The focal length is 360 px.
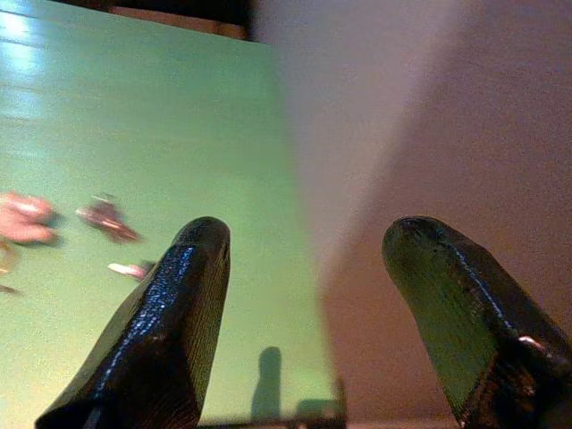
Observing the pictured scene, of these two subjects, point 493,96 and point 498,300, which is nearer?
point 498,300

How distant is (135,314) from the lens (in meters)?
0.06

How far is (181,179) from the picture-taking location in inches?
14.05

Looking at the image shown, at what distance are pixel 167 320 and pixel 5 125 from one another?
0.41m

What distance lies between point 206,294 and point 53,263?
0.26m

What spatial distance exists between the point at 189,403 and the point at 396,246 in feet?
0.20

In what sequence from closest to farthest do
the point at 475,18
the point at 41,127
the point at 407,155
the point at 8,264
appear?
the point at 475,18 < the point at 407,155 < the point at 8,264 < the point at 41,127

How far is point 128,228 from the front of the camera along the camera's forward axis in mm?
300

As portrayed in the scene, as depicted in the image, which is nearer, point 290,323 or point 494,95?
point 494,95

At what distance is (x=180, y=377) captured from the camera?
6.2 centimetres

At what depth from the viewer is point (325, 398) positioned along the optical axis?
0.802 feet

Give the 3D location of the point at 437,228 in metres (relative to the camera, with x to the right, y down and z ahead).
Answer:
(0.037, 0.003, 0.087)

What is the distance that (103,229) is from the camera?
0.30 metres

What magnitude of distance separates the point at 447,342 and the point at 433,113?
0.440ft

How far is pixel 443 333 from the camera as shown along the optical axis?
2.95 inches

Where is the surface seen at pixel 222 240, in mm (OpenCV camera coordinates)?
(-15, 7, 88)

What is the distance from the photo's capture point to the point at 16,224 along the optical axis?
274 mm

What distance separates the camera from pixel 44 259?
27.0 centimetres

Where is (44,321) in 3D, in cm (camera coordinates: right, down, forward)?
(-16.2, 7.2, 24.2)

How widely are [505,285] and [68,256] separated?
29.5 cm

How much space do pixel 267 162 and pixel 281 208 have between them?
7.1 cm

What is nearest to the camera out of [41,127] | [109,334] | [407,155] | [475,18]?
[109,334]

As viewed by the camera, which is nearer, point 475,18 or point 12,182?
point 475,18
